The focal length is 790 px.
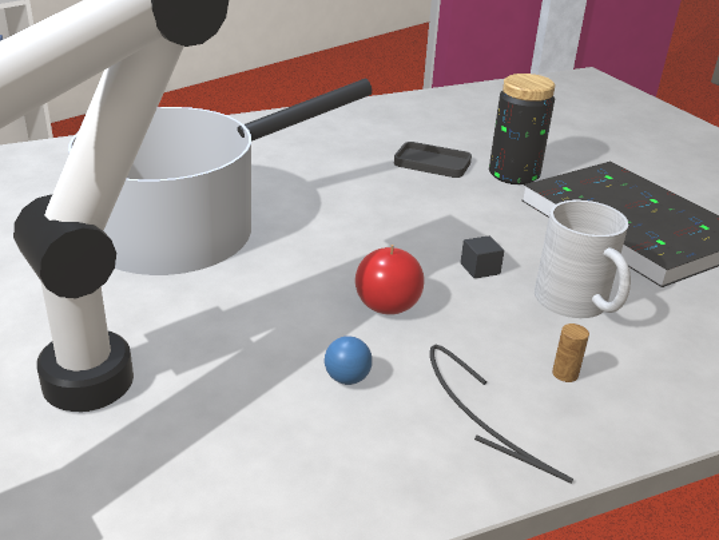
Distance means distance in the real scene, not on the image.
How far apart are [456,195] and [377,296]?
305 millimetres

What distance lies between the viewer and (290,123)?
0.922 m

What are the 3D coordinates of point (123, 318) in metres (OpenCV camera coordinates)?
(-0.235, 0.049, 0.771)

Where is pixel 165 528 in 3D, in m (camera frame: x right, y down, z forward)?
(-0.141, 0.187, 0.566)

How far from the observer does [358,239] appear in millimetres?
921

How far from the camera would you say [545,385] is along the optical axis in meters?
0.723

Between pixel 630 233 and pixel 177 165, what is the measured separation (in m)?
0.545

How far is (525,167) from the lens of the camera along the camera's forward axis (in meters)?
1.040

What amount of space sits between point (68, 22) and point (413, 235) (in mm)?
520

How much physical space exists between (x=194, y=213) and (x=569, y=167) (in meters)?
0.557

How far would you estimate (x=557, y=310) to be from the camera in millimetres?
815

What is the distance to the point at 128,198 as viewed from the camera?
2.577ft

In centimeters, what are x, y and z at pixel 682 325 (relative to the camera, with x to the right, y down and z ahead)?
(31.9, 5.5, 81.2)

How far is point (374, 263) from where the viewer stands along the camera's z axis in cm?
77.0

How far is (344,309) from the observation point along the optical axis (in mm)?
804

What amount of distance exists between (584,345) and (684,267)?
23.6 cm

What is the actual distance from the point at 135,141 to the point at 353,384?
282mm

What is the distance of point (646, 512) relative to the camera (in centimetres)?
156.7
